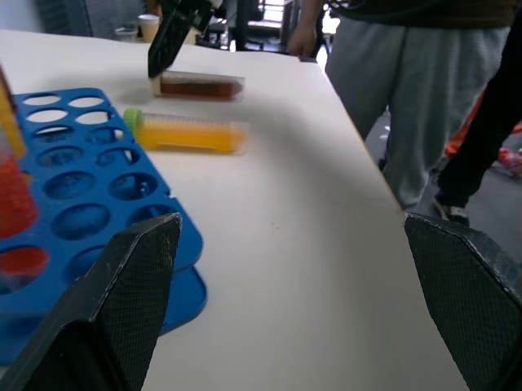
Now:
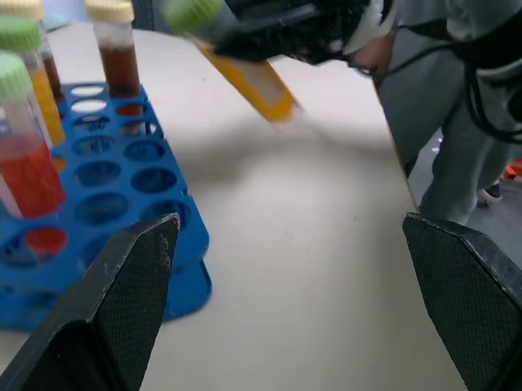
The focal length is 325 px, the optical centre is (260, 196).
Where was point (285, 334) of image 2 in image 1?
[288, 326]
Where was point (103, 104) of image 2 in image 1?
[64, 113]
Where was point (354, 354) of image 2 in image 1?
[357, 336]
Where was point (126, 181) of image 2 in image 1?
[103, 190]
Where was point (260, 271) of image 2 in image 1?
[253, 267]
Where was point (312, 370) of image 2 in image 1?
[320, 357]
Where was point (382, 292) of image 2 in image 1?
[373, 272]
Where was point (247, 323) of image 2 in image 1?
[248, 321]
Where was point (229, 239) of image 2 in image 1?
[216, 239]
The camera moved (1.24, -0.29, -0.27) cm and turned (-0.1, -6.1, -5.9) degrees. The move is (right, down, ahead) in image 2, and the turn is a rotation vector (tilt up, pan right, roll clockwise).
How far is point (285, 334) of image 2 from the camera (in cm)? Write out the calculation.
In image 1: (288, 326)
Lens distortion: small
Corrected for the turn = (288, 326) rotated by (0.1, 6.1, 5.9) degrees = (309, 331)
Parallax in x = 309 − 285 = 24 px
Pixels from centre = 309 − 260 = 49 px
Depth = (focal length × move right − pixels from centre × move ahead) / parallax = (325 × 1.24 − 49 × (-0.27)) / 24 = (403 − (-13.23)) / 24 = 416.23 / 24 = 17.3 cm
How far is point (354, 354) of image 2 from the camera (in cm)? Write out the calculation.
In image 1: (357, 336)
Lens distortion: small
Corrected for the turn = (357, 336) rotated by (0.1, 6.1, 5.9) degrees = (380, 352)
Parallax in x = 380 − 354 = 26 px
Pixels from centre = 380 − 260 = 120 px
Depth = (focal length × move right − pixels from centre × move ahead) / parallax = (325 × 1.24 − 120 × (-0.27)) / 26 = (403 − (-32.4)) / 26 = 435.4 / 26 = 16.7 cm
